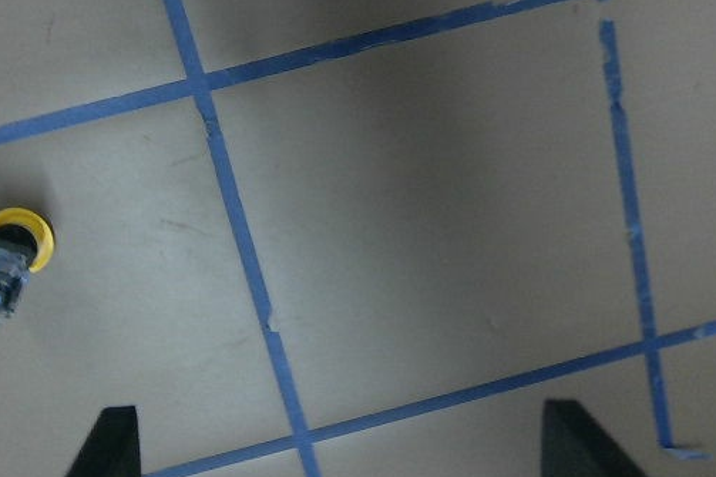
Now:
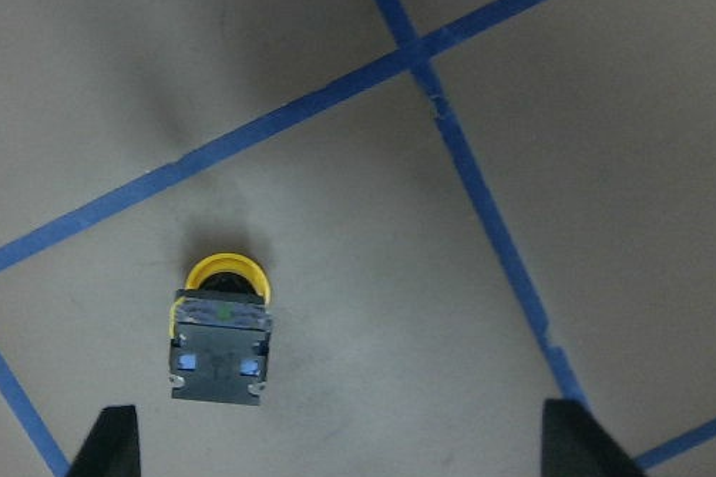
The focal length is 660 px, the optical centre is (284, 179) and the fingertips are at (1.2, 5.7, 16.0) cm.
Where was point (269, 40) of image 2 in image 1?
[85, 50]
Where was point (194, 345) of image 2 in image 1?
out of view
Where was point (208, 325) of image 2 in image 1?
out of view
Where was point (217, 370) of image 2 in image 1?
out of view
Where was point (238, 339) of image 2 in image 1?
out of view
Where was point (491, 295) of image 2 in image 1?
[231, 283]
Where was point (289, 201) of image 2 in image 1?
[81, 178]
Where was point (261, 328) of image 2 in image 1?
[8, 272]
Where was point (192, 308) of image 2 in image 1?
out of view
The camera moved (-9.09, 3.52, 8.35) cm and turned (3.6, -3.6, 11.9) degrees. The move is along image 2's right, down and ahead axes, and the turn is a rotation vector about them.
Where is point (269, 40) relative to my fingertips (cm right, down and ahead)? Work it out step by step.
Same point in image 1: (85, 50)
Lens distortion: small
Corrected for the turn = (85, 50) rotated by (-3.6, 3.6, -11.9) degrees = (113, 132)
Disparity in x = 113 - 269 = -156 px
Pixels from centre = 113 - 284 = -171 px
Depth = (focal length * move right - pixels from centre * move ahead) / disparity = (660 * (-9.09) - (-171) * 8.35) / (-156) = (-5999.4 - (-1427.85)) / (-156) = -4571.55 / (-156) = 29.3 cm
Right of the camera = (x - centre x) * depth / focal length = (269 - 284) * 29.3 / 660 = -0.7 cm
Down from the camera = (y - centre y) * depth / focal length = (40 - 179) * 29.3 / 660 = -6.2 cm
Offset = (right, down, depth) - fingertips = (-0.7, -6.2, 29.3) - (1.2, 5.7, 16.0) = (-1.9, -11.9, 13.3) cm
Between the fingers? no
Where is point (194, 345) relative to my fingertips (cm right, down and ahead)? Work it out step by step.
Same point in image 1: out of view, so can't triangulate
Depth ~ 23.9 cm
Right of the camera = (x - centre x) * depth / focal length = (194 - 284) * 23.9 / 660 = -3.3 cm
Down from the camera = (y - centre y) * depth / focal length = (345 - 179) * 23.9 / 660 = 6.0 cm
Offset = (right, down, depth) - fingertips = (-3.3, 6.0, 23.9) - (1.2, 5.7, 16.0) = (-4.5, 0.3, 7.9) cm
Between the fingers? no
